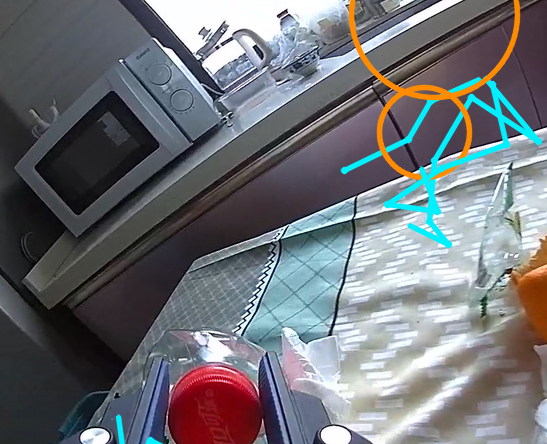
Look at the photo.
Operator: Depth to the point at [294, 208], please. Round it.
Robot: about 26 inches
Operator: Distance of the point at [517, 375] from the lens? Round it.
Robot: about 6 inches
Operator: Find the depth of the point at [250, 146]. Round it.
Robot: about 24 inches
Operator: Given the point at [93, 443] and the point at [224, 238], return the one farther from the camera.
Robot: the point at [224, 238]
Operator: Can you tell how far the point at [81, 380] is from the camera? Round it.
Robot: about 25 inches
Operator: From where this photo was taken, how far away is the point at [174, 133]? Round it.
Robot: about 30 inches
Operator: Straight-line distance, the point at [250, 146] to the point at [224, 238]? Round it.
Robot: about 7 inches
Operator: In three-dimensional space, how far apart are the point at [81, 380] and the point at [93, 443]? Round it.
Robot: about 28 inches
